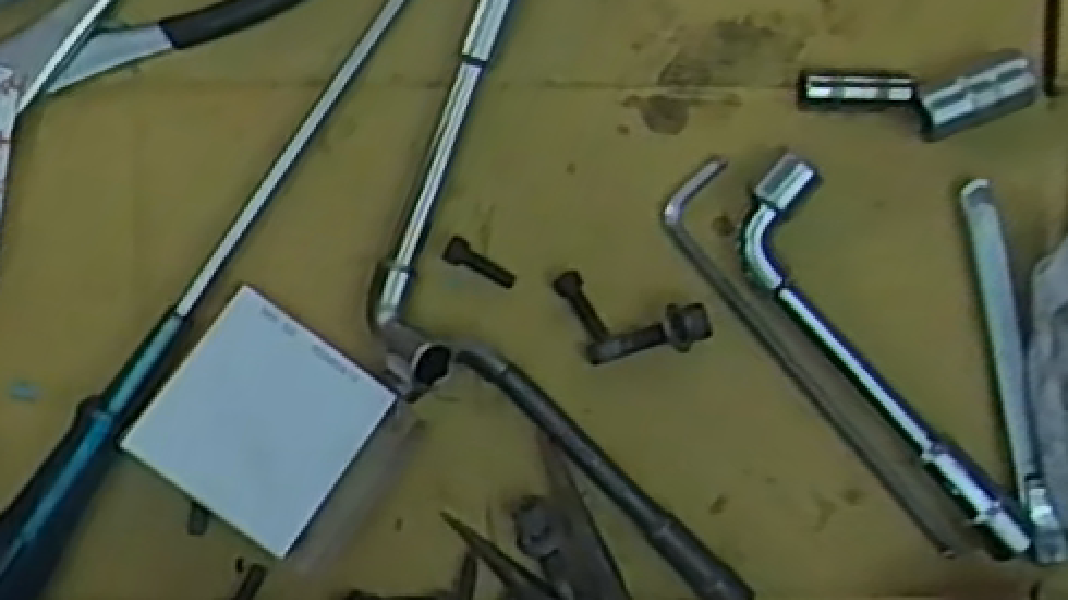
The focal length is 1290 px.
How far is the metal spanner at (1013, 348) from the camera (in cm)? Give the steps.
Edges: (974, 179), (1050, 564)
Real size parallel to the image plane ≈ 13.7 cm
Size in the image = √((1050 − 974)² + (564 − 179)²) = 392 px
Depth = focal length × real size / size in the image = 1290 × 13.7 / 392 = 45.1 cm
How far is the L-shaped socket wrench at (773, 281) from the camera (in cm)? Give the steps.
Edges: (775, 162), (1010, 557)
Real size parallel to the image plane ≈ 15.9 cm
Size in the image = √((1010 − 775)² + (557 − 162)²) = 460 px
Depth = focal length × real size / size in the image = 1290 × 15.9 / 460 = 44.6 cm
